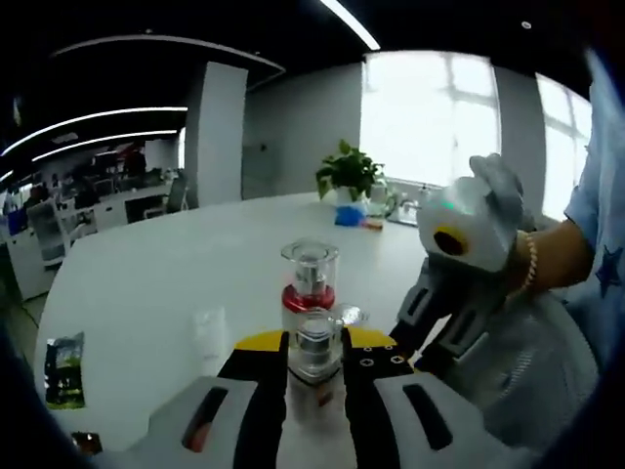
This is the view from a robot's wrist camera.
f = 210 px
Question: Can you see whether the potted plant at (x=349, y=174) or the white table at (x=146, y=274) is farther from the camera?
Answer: potted plant

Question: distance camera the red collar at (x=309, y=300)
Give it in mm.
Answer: 150

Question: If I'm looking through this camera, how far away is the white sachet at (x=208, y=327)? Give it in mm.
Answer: 247

